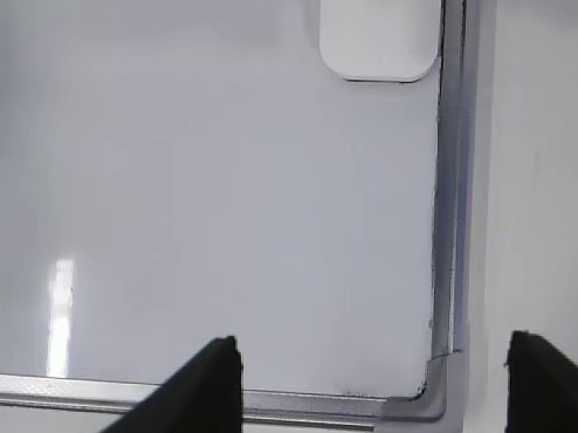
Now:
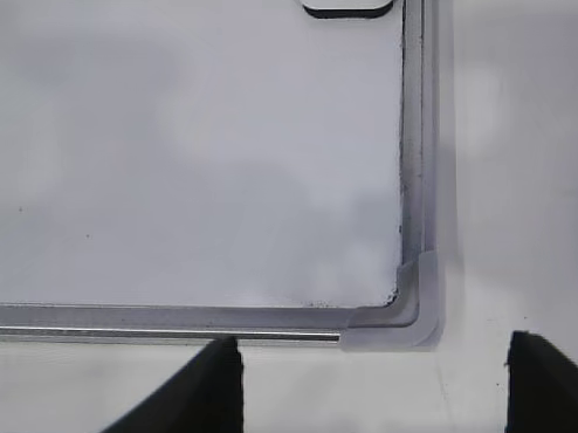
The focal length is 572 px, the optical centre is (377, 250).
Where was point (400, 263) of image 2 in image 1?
[430, 358]
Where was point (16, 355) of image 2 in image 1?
[100, 417]
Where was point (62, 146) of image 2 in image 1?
[108, 222]
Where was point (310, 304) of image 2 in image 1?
[348, 387]
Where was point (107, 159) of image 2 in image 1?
[152, 237]
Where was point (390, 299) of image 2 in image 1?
[419, 390]
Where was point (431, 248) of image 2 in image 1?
[458, 345]
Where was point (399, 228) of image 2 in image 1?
[429, 323]
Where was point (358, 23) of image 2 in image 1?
[393, 88]
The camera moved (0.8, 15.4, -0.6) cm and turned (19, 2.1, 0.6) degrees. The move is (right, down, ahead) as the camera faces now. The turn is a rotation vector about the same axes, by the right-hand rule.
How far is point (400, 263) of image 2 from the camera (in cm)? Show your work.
Match in image 1: (430, 358)
Lens distortion: small
Corrected for the turn = (430, 358) rotated by (-19, -2.1, -0.6) degrees = (417, 575)
Disparity in y = 575 − 263 = 312 px
Pixels from centre = 575 − 250 = 325 px
Depth = (focal length × move down − pixels from centre × move ahead) / disparity = (572 × 15.4 − 325 × (-0.6)) / 312 = (8808.8 − (-195)) / 312 = 9003.8 / 312 = 28.9 cm
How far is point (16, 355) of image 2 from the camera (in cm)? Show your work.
Match in image 1: (100, 417)
Lens distortion: small
Corrected for the turn = (100, 417) rotated by (-19, -2.1, -0.6) degrees = (24, 665)
Disparity in y = 665 − 355 = 310 px
Pixels from centre = 665 − 250 = 415 px
Depth = (focal length × move down − pixels from centre × move ahead) / disparity = (572 × 15.4 − 415 × (-0.6)) / 310 = (8808.8 − (-249)) / 310 = 9057.8 / 310 = 29.2 cm
